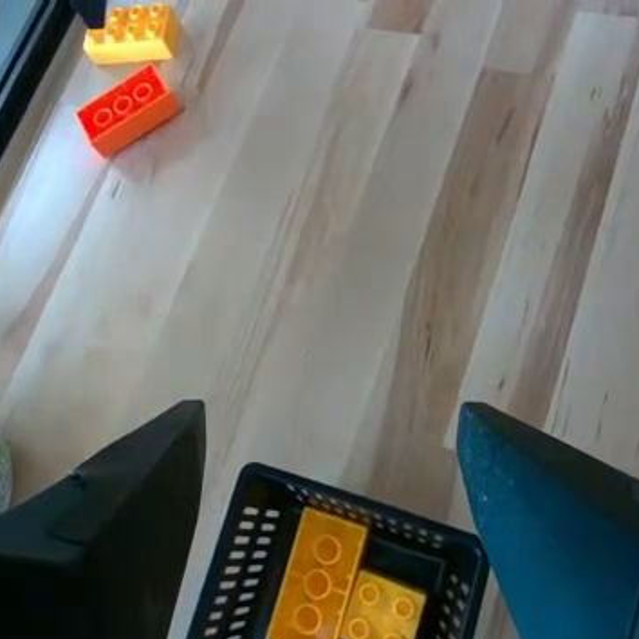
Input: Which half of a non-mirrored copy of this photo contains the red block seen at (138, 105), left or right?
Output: left
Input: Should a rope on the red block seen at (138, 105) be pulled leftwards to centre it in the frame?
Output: no
